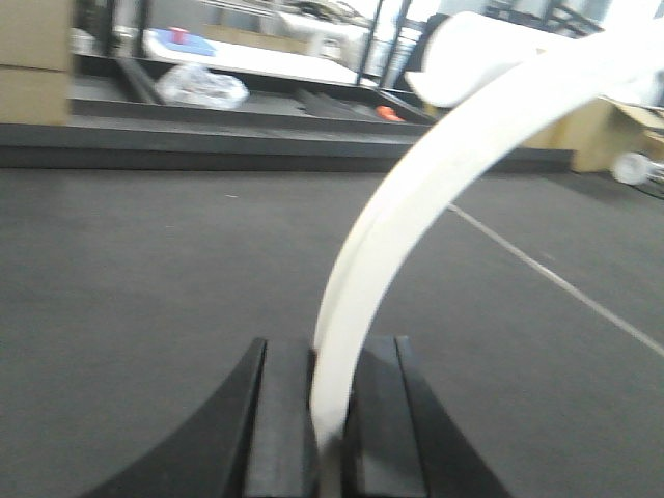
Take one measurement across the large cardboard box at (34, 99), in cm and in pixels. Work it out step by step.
Physical span ≈ 9.1 cm
Edge pixels: (34, 70), (34, 123)
Apparent span = 123 − 70 = 53 px
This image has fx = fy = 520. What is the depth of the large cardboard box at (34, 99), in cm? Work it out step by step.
Depth = focal length × physical span / apparent span = 520 × 9.1 / 53 = 89.3 cm
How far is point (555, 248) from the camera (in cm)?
120.5
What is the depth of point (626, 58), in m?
0.088
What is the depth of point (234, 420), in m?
0.085
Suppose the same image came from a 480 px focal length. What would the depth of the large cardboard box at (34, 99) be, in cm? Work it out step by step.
Depth = focal length × physical span / apparent span = 480 × 9.1 / 53 = 82.4 cm
